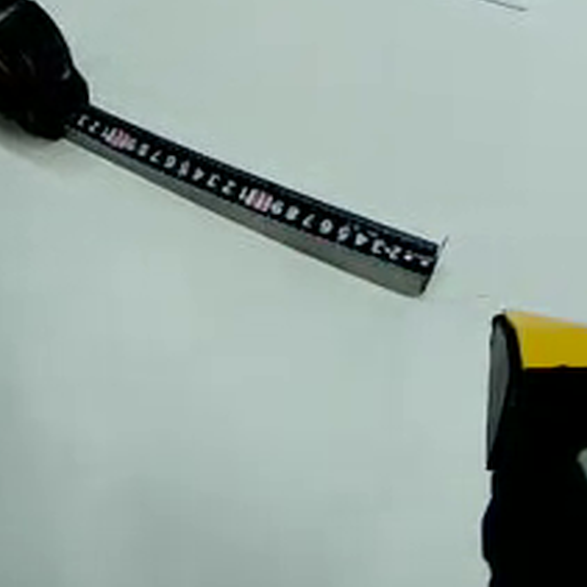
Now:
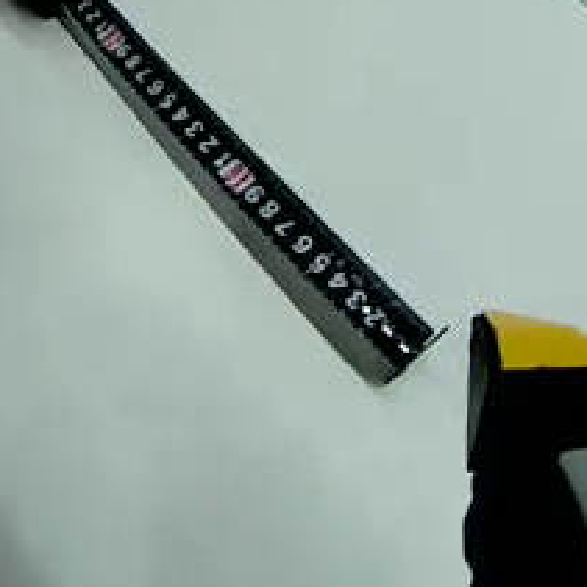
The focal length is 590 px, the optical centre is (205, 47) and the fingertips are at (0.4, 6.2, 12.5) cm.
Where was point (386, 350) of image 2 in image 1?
[416, 269]
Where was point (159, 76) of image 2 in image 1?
[169, 152]
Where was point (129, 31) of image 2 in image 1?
[129, 128]
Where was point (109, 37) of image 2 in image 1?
[116, 137]
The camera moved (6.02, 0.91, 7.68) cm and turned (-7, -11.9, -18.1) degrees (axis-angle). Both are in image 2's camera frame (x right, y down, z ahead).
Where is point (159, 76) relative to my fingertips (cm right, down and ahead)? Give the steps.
In image 1: (169, 152)
Lens distortion: small
With the camera's turn undone = (169, 152) rotated by (7, 11.9, 18.1) degrees = (271, 83)
Parallax in x = 271 - 159 = 112 px
Pixels from centre = 271 - 205 = 66 px
Depth = (focal length * move right - pixels from centre * move ahead) / parallax = (590 * 6.02 - 66 * 7.68) / 112 = (3551.8 - 506.88) / 112 = 3044.92 / 112 = 27.2 cm
Right of the camera = (x - centre x) * depth / focal length = (159 - 205) * 27.2 / 590 = -2.1 cm
Down from the camera = (y - centre y) * depth / focal length = (76 - 47) * 27.2 / 590 = 1.3 cm
Offset = (right, down, depth) - fingertips = (-2.1, 1.3, 27.2) - (0.4, 6.2, 12.5) = (-2.5, -4.9, 14.7) cm
If I closed now, would that point be between the fingertips? no
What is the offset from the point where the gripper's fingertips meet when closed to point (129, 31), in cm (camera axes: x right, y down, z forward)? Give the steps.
In image 1: (129, 128)
Lens distortion: small
With the camera's turn undone = (129, 128) rotated by (7, 11.9, 18.1) degrees = (240, 48)
Parallax in x = 240 - 129 = 111 px
Pixels from centre = 240 - 205 = 35 px
Depth = (focal length * move right - pixels from centre * move ahead) / parallax = (590 * 6.02 - 35 * 7.68) / 111 = (3551.8 - 268.8) / 111 = 3283 / 111 = 29.6 cm
Right of the camera = (x - centre x) * depth / focal length = (129 - 205) * 29.6 / 590 = -3.8 cm
Down from the camera = (y - centre y) * depth / focal length = (31 - 47) * 29.6 / 590 = -0.8 cm
Offset = (right, down, depth) - fingertips = (-3.8, -0.8, 29.6) - (0.4, 6.2, 12.5) = (-4.2, -7.0, 17.1) cm
If I closed now, would that point be between the fingertips? no
